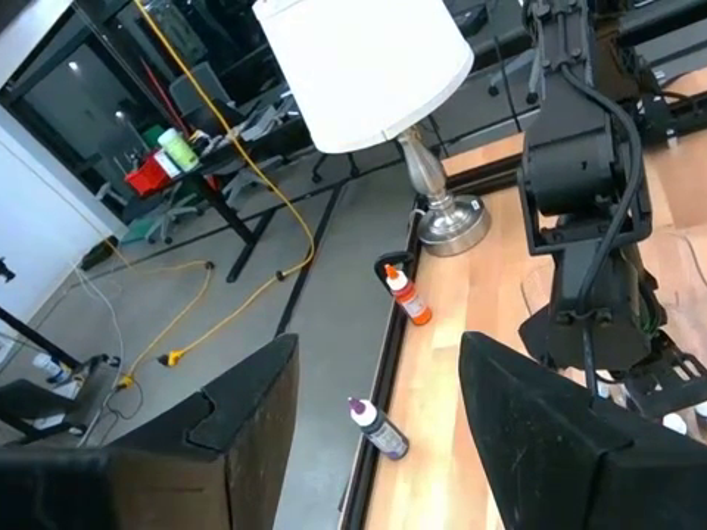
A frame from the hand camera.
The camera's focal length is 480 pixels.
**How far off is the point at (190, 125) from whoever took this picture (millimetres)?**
3295 millimetres

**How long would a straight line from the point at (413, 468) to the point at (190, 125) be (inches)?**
126.4 inches

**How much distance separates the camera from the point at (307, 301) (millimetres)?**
2674 millimetres

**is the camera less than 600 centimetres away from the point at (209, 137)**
yes

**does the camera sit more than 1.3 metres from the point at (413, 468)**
no

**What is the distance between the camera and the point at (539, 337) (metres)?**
0.433 metres

